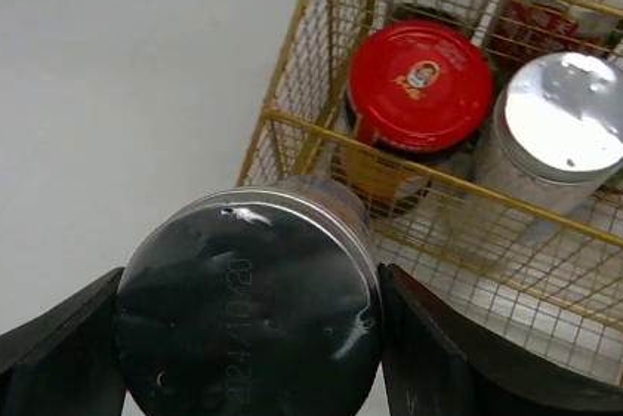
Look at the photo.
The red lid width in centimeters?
Roughly 6.4 centimeters.

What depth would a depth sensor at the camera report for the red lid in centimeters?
Close to 26.8 centimeters.

